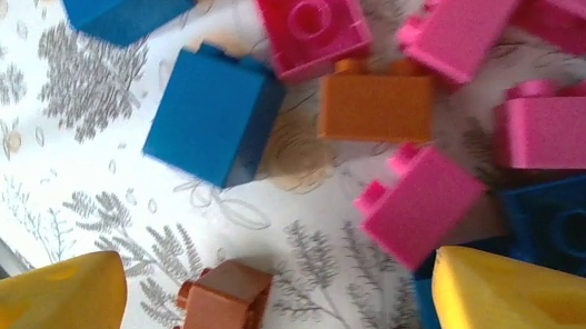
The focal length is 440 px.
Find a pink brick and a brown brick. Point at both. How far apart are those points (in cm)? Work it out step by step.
Pink brick: at (416, 200), depth ≈ 12.2 cm
Brown brick: at (216, 317), depth ≈ 13.4 cm
Gap across the image ≈ 7.0 cm
Depth gap = 13.4 − 12.2 = 1.2 cm
Distance = √(gap across the image² + depth gap²) = √(7.0² + 1.2²) = 7.1 cm
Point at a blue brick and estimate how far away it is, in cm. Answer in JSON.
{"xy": [572, 228], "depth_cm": 12.2}
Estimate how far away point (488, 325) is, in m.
0.071
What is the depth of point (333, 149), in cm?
16.0
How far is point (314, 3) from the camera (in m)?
0.144
